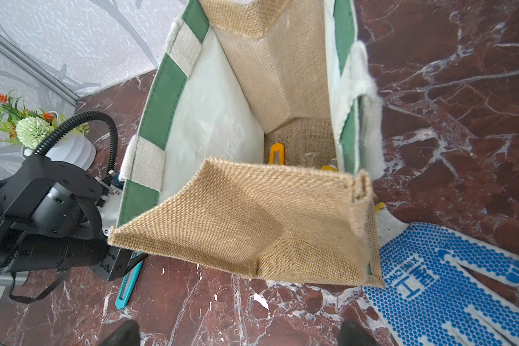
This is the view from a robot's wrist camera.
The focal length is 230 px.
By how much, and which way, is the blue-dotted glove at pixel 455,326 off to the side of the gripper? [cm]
right by 22.9
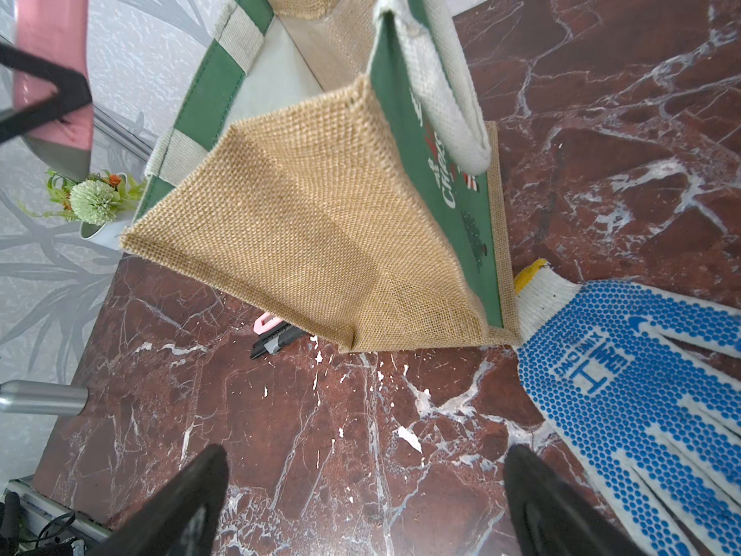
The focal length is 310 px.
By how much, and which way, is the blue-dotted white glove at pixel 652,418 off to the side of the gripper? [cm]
right by 20.1
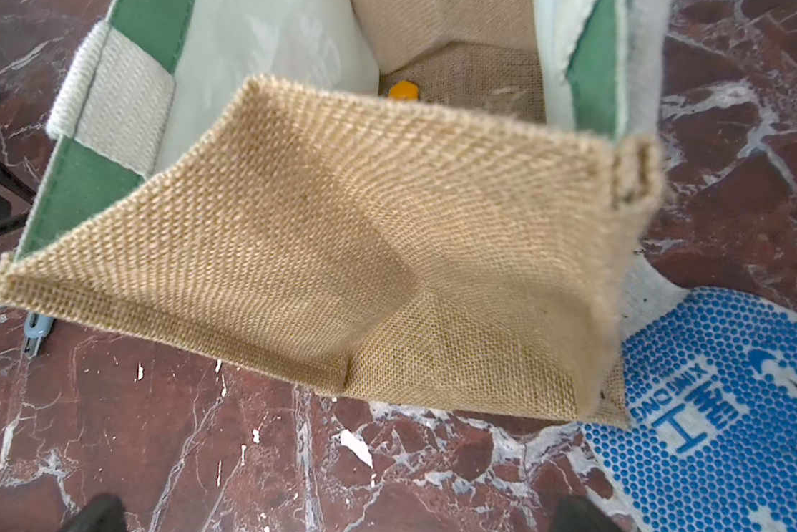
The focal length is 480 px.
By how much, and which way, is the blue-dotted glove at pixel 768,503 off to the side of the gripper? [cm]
right by 21.0
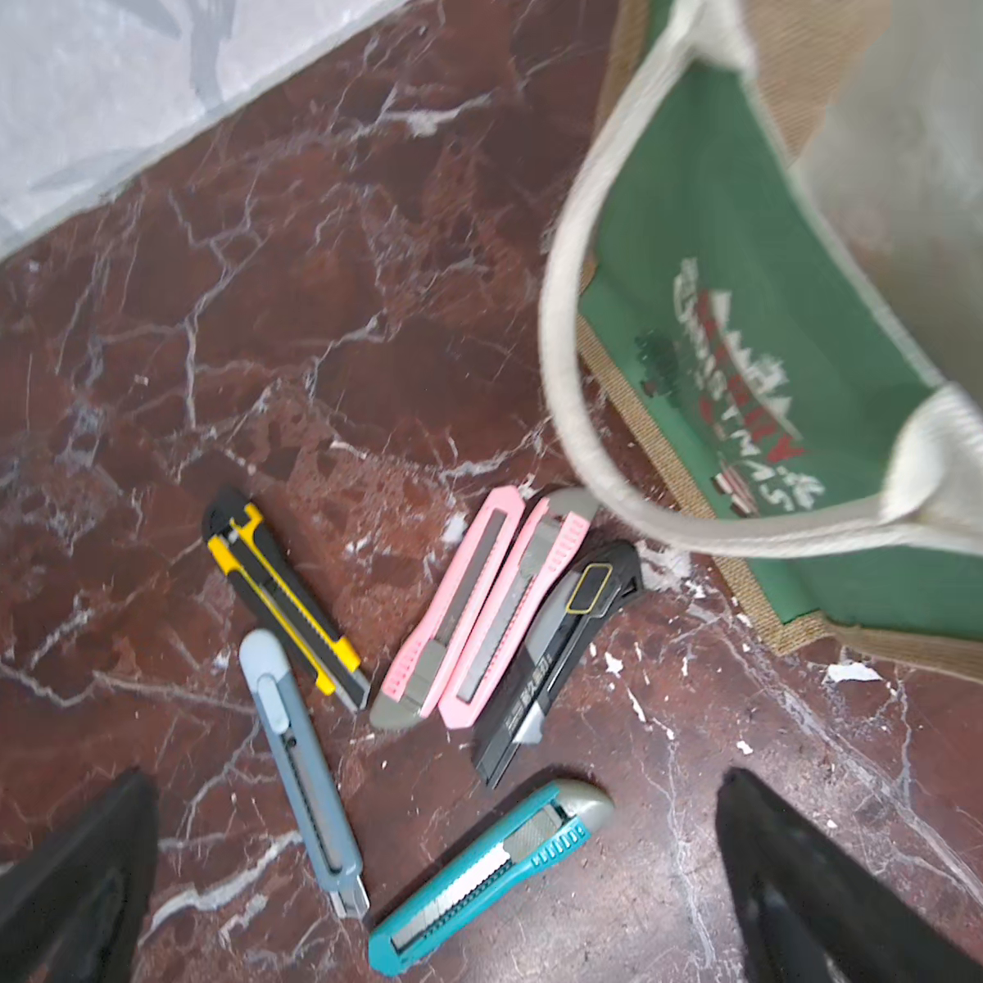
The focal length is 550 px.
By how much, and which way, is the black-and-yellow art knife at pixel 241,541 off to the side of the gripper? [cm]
left by 13.0
